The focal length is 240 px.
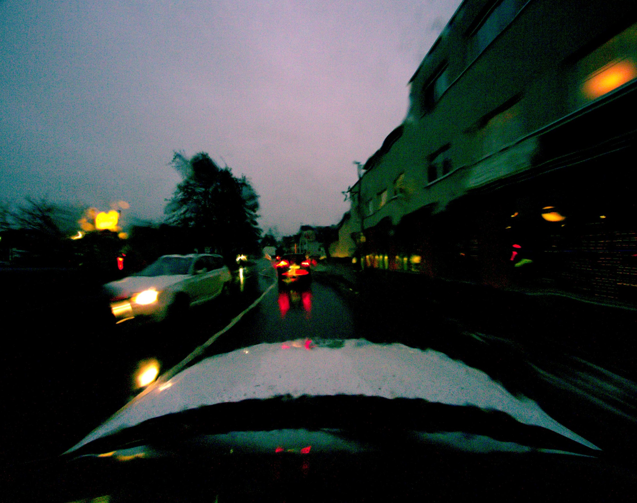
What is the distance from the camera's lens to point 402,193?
14003mm

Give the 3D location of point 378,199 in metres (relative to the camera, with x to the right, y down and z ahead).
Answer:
(4.20, -3.79, 18.06)

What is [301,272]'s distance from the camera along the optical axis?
12618 mm

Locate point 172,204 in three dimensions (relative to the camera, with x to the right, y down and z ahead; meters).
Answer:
(-21.20, -6.33, 33.65)

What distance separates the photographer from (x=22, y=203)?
1614 centimetres

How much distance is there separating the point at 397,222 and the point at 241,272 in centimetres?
2830

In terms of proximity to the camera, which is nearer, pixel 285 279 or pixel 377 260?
pixel 285 279

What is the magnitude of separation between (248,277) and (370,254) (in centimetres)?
1001

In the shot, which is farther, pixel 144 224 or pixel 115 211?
pixel 144 224

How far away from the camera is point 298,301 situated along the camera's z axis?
41.5 ft

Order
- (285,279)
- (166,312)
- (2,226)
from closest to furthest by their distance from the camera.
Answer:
(166,312), (285,279), (2,226)

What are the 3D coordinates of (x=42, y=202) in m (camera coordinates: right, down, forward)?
(-19.96, -3.30, 16.94)

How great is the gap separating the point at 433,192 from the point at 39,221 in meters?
26.7

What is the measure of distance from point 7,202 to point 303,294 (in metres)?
21.1

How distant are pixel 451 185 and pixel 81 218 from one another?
25.1 metres

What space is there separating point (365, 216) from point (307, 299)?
11089 millimetres

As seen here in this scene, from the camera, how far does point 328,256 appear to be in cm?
4641

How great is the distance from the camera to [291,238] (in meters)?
12.7

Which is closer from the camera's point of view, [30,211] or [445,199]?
[445,199]

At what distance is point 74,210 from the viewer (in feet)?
58.0

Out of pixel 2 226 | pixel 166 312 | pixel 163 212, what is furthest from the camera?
pixel 163 212

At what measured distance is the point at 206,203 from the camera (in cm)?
3546

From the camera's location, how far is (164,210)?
108 ft
